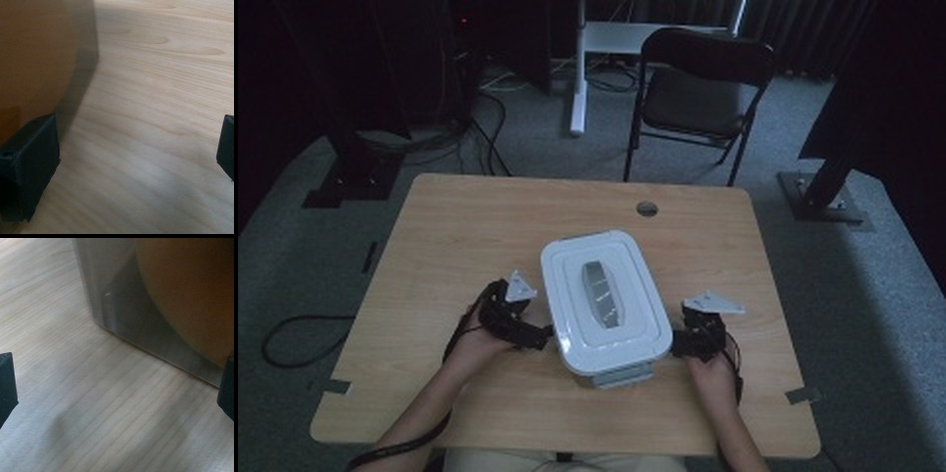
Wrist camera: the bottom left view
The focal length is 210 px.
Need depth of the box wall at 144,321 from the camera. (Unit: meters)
approx. 0.118 meters
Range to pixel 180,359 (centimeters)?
approx. 12.8 centimeters
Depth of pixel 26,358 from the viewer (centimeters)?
approx. 13.5 centimeters
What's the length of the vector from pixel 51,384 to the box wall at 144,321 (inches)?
approx. 2.7 inches
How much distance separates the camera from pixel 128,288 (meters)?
approx. 0.105 meters
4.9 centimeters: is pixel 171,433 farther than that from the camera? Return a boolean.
true
